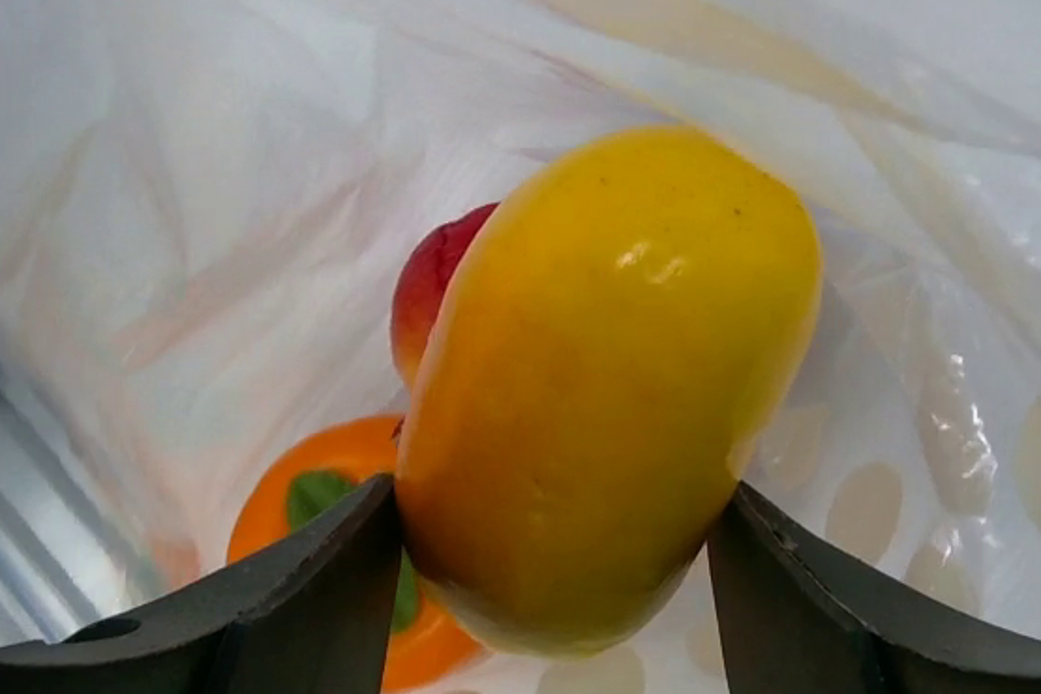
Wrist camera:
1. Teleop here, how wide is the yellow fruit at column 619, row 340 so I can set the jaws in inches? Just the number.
2.0
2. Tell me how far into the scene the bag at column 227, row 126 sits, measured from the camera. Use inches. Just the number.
10.8
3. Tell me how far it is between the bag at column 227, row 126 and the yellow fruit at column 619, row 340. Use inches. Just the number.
9.6
